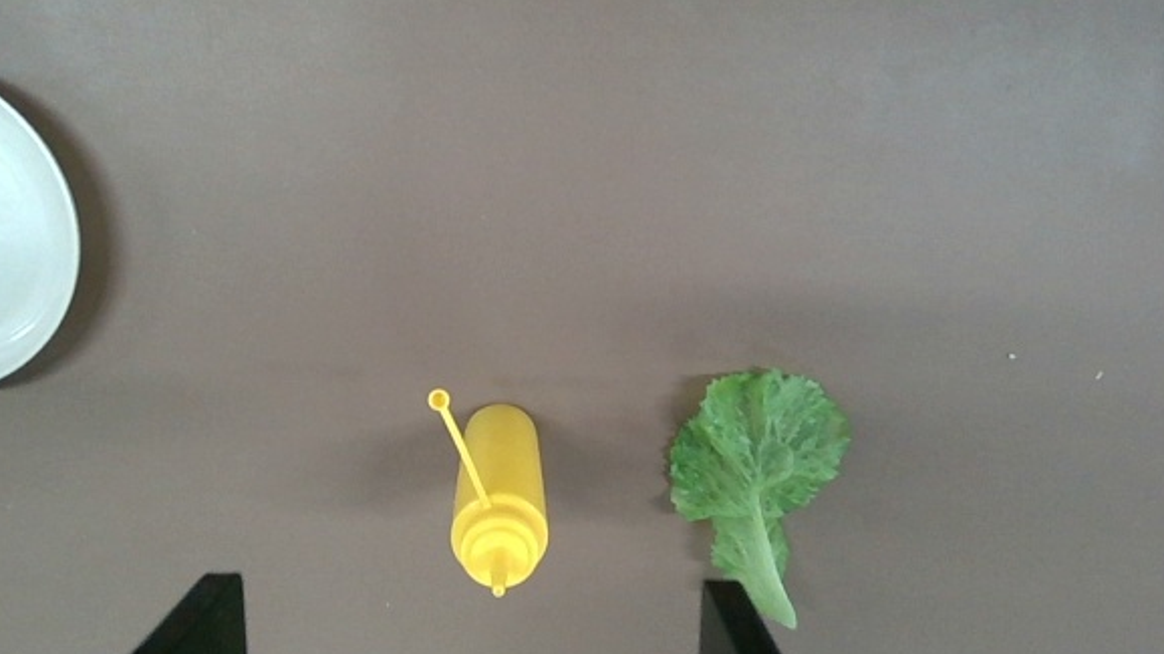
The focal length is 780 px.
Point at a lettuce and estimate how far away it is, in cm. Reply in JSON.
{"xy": [758, 461], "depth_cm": 50.3}
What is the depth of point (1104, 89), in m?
0.481
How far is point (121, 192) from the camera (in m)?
0.469
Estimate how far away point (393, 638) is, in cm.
54.5
